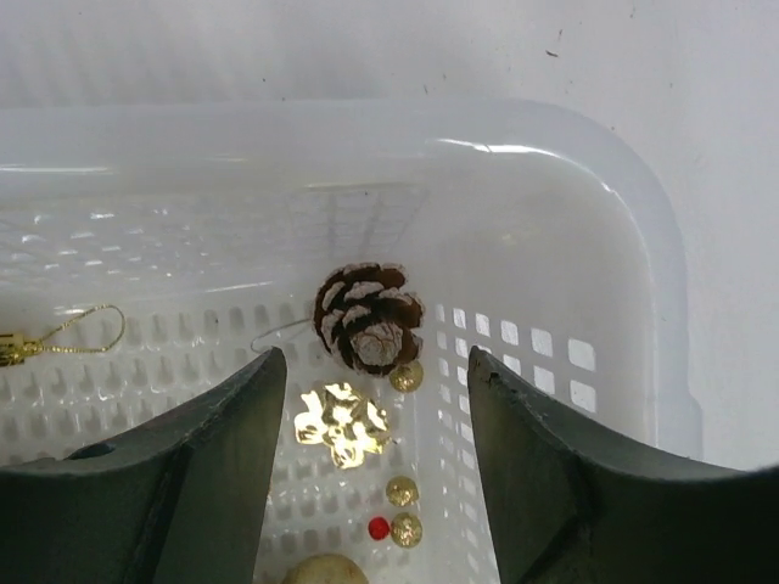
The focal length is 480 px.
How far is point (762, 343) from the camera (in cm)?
22.4
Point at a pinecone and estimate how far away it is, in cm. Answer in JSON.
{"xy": [365, 316], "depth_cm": 15.3}
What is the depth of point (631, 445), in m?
0.08
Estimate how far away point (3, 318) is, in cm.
16.4
